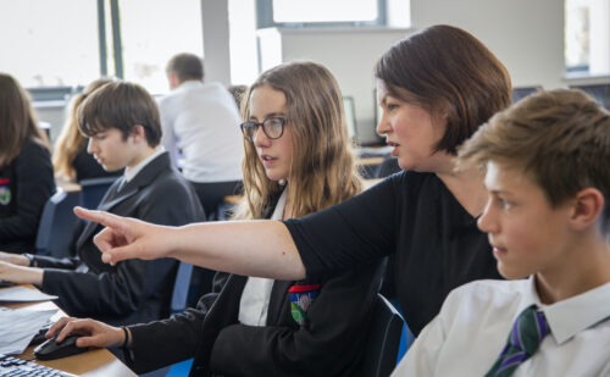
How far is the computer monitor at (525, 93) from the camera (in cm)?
491.0
